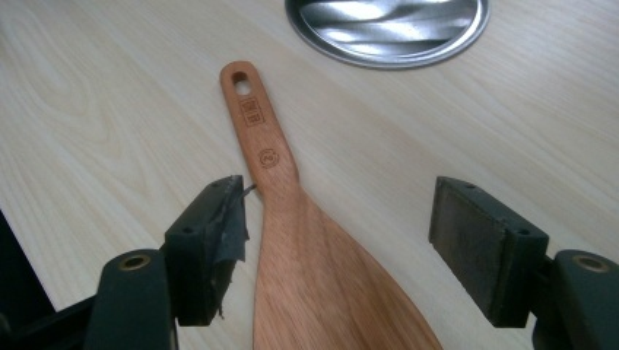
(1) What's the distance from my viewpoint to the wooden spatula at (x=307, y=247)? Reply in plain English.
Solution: The camera is separated from the wooden spatula at (x=307, y=247) by 14.9 centimetres.
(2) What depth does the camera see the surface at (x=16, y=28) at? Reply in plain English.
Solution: The camera is separated from the surface at (x=16, y=28) by 23.9 centimetres.
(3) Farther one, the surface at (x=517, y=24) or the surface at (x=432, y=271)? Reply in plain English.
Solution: Of the surface at (x=517, y=24) and the surface at (x=432, y=271), the camera is farther from the surface at (x=517, y=24).
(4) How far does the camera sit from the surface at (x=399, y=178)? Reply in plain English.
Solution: Measured from the camera, the surface at (x=399, y=178) is 17.1 centimetres away.
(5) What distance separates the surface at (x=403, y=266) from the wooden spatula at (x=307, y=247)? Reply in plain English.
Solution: The real-world distance between the surface at (x=403, y=266) and the wooden spatula at (x=307, y=247) is approximately 4.7 centimetres.
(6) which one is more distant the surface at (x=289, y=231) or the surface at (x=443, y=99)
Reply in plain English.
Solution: Of the pair the surface at (x=289, y=231) and the surface at (x=443, y=99), the one farther out is the surface at (x=443, y=99).
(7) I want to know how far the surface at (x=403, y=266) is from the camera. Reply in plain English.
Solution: The photo places the surface at (x=403, y=266) at a depth of 15.1 centimetres.
